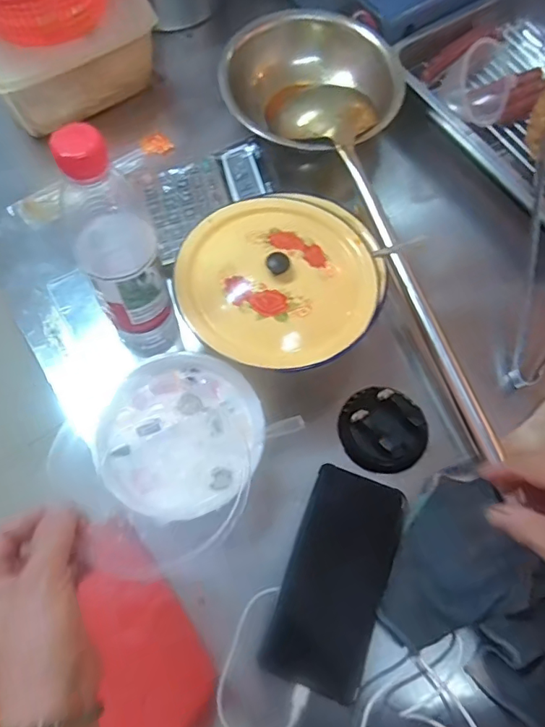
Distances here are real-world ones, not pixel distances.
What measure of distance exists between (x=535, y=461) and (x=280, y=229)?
0.280m

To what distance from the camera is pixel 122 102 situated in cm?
62.8

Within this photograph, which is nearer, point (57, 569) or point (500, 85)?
point (57, 569)

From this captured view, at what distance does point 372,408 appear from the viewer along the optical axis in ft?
1.517

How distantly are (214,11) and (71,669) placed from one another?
780mm

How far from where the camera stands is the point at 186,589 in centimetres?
41.4

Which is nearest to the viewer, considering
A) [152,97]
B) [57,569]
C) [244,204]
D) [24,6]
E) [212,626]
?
[57,569]

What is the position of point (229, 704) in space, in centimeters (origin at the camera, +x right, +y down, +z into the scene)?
(-3.3, 26.2, 38.4)

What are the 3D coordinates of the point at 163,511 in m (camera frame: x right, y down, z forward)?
(-0.084, 0.115, 0.388)

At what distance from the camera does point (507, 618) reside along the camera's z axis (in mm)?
380

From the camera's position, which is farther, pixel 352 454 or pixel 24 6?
pixel 24 6

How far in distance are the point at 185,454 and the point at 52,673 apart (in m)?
0.179

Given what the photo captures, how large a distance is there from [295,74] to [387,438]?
1.445ft

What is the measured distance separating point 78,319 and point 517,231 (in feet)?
1.629

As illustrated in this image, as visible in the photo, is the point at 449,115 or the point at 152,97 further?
the point at 152,97

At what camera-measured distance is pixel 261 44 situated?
56.7 cm

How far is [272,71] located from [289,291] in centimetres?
32.5

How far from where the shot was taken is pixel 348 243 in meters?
0.453

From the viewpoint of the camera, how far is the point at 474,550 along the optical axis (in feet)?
1.325

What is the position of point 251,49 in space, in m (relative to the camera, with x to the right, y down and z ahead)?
(-0.023, -0.355, 0.566)

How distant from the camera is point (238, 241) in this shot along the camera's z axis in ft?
1.444

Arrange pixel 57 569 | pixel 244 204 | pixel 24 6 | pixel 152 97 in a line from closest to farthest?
pixel 57 569
pixel 244 204
pixel 24 6
pixel 152 97

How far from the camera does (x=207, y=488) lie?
1.313ft
